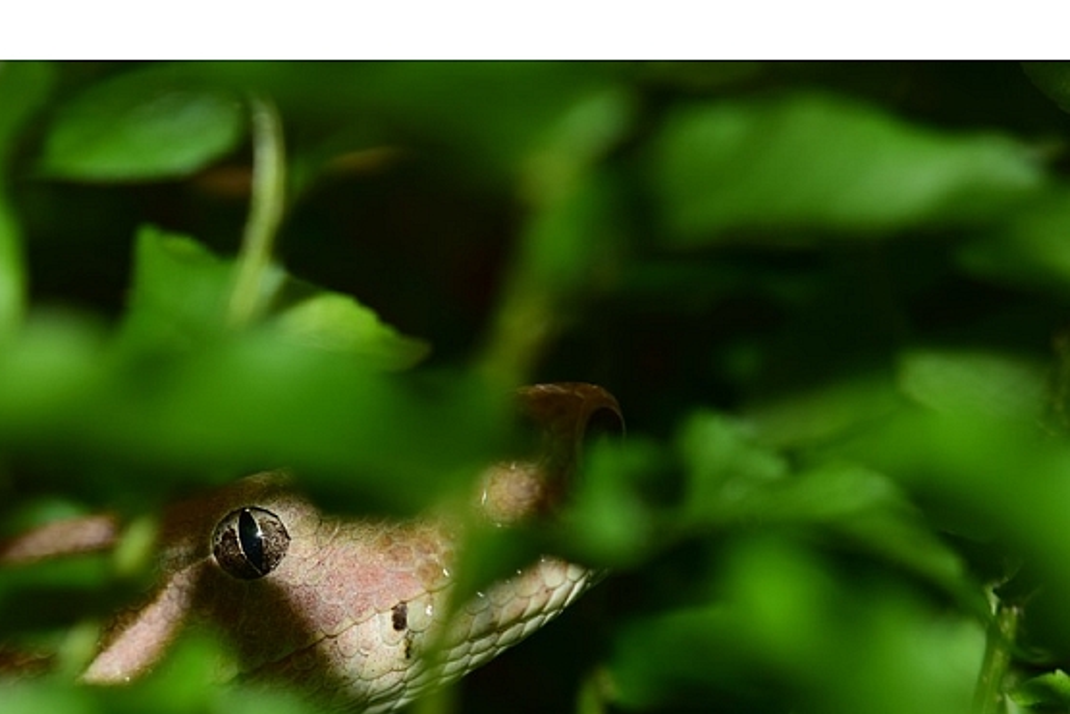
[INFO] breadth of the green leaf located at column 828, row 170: 7 mm
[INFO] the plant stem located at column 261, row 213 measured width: 2 mm
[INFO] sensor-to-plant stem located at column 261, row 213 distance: 143 mm
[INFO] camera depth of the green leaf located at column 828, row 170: 126 mm
